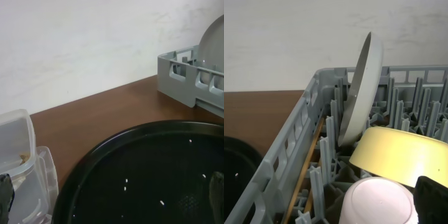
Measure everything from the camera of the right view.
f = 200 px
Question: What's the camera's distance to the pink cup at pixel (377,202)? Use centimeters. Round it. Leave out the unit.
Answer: 16

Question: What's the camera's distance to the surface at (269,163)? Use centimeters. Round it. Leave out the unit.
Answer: 22

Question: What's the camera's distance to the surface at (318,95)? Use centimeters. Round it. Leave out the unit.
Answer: 44

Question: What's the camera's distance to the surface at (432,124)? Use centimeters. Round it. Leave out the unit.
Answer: 36

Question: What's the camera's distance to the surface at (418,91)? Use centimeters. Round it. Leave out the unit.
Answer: 43

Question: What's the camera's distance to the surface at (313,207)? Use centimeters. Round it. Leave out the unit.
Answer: 25

